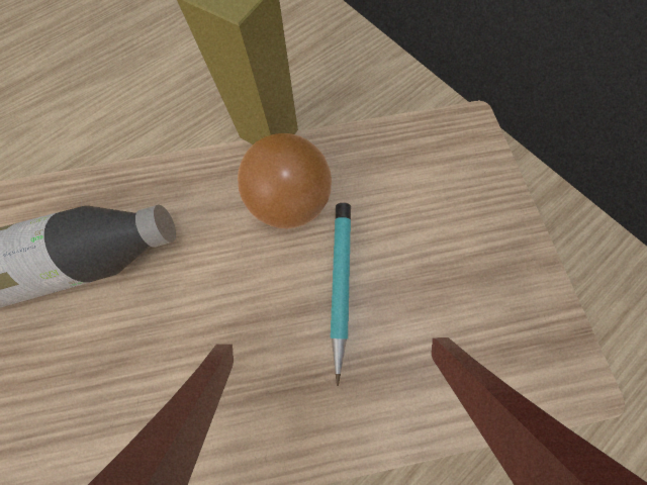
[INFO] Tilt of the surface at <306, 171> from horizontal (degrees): 35
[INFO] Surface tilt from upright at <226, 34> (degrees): 0
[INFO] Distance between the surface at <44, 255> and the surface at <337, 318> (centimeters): 20
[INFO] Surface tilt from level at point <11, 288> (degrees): 61
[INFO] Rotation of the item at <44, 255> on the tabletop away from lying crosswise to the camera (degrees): 17
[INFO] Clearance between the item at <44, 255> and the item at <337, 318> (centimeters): 13
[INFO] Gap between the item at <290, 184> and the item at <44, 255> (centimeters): 6
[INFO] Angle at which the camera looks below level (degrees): 73
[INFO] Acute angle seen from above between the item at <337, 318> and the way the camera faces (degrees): 4
